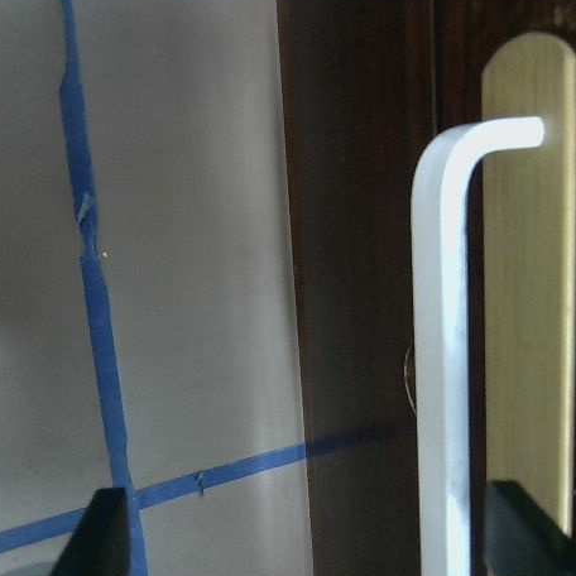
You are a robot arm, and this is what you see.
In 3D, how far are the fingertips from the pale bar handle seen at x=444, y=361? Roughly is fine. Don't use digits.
Five centimetres.

